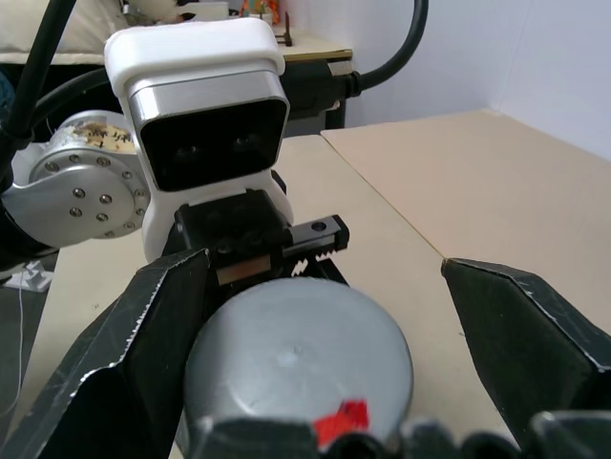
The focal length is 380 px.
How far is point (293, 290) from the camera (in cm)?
9.1
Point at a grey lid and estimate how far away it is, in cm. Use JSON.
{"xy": [296, 346], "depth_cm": 8.0}
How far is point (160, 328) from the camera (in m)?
0.068
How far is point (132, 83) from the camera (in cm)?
9.4
